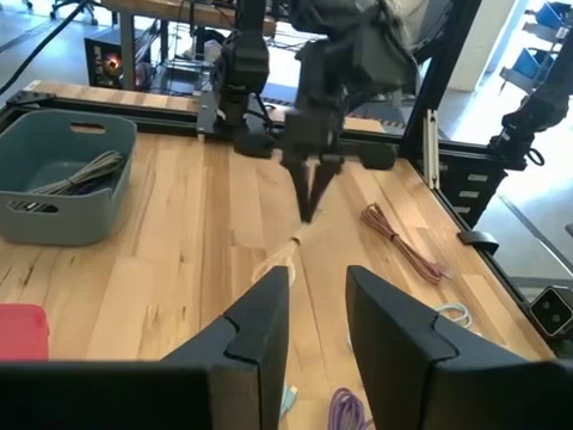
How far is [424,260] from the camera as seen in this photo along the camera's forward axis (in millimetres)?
515

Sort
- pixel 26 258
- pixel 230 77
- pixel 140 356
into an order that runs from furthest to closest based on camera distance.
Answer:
pixel 230 77 → pixel 26 258 → pixel 140 356

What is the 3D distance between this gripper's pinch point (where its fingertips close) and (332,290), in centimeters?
35.5

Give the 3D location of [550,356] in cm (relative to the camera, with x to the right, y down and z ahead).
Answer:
(29.3, 15.7, 42.3)

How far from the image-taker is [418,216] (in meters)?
0.620

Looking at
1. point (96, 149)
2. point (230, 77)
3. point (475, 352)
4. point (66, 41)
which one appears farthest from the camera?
point (66, 41)

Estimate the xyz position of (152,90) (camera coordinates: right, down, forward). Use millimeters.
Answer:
(-880, -817, 2530)

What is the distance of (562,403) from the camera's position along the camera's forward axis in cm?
3.6

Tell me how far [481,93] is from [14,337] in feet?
16.109

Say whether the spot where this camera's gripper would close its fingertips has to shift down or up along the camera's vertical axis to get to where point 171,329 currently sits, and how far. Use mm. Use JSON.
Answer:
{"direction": "down", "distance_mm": 91}

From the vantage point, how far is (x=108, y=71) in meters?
2.307

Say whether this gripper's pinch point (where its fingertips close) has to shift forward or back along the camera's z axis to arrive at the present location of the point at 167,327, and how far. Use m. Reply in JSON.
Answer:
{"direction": "forward", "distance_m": 0.266}

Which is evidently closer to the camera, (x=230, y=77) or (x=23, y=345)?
(x=23, y=345)

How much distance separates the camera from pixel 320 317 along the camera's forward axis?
0.419 metres

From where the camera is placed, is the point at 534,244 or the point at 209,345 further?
the point at 534,244

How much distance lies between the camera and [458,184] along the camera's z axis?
0.831m

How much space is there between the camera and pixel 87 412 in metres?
0.036

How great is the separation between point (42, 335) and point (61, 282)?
0.122 m

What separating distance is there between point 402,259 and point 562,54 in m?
0.523

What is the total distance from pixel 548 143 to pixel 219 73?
390.6 cm

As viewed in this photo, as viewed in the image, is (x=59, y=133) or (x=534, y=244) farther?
(x=534, y=244)

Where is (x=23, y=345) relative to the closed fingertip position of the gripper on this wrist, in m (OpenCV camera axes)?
(-0.223, 0.086, 0.199)

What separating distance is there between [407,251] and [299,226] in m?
0.153

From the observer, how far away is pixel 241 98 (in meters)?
0.691

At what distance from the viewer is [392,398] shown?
74 mm

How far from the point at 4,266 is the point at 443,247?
549mm

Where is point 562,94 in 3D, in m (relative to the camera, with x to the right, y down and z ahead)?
(0.523, -0.227, 0.729)
